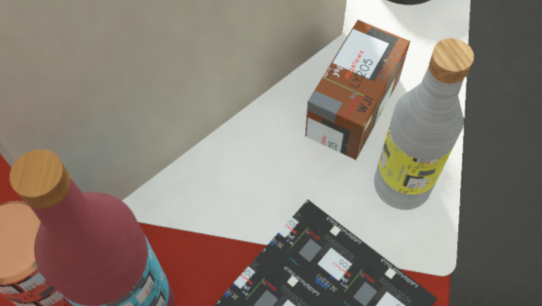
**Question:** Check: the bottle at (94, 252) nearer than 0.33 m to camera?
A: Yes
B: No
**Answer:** B: No

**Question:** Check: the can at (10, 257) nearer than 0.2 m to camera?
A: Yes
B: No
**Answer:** B: No

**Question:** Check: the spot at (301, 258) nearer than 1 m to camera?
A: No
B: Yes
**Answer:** B: Yes

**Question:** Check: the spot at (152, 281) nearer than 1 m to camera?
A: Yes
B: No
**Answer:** A: Yes

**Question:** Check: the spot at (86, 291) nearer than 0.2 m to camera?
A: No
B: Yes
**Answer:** A: No

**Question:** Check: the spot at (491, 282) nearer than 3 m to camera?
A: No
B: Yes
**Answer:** B: Yes

